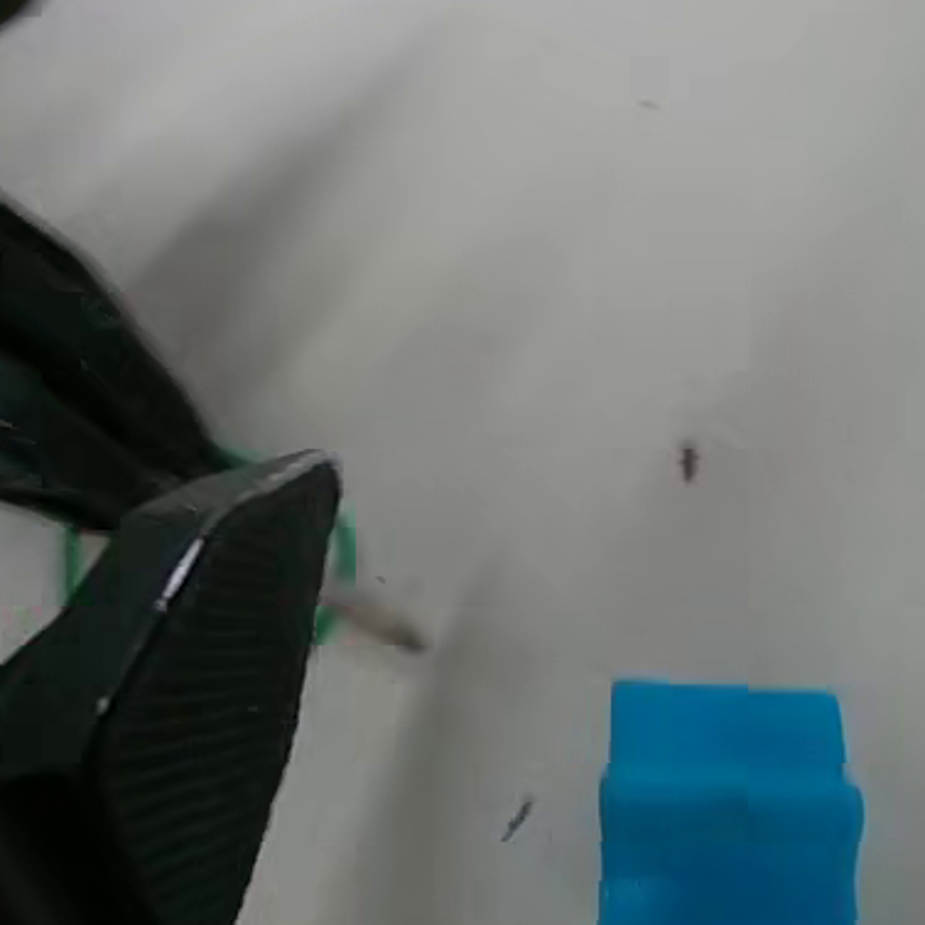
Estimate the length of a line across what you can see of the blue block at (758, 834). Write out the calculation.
Physical size ≈ 2.7 cm
Edge pixels: (603, 830), (860, 838)
Size in pixels = √((860 - 603)² + (838 - 830)²) = 257 px
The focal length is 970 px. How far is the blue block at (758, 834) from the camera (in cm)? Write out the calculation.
Distance from the camera = focal length × physical size / size in pixels = 970 × 2.7 / 257 = 10.2 cm
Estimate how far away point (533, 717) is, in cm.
13.6
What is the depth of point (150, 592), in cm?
6.5
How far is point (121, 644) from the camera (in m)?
0.062
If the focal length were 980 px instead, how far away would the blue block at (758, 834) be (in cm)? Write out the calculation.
Distance from the camera = focal length × physical size / size in pixels = 980 × 2.7 / 257 = 10.3 cm
